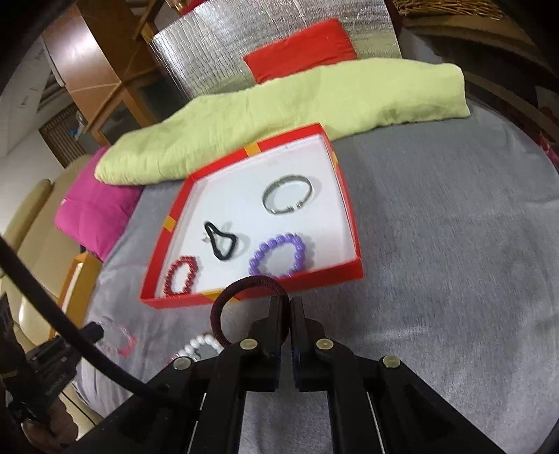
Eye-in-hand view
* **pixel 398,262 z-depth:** 162 millimetres
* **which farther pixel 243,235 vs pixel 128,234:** Pixel 128,234
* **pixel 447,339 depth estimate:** 110 millimetres
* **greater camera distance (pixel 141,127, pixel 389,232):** Pixel 141,127
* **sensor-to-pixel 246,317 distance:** 187 millimetres
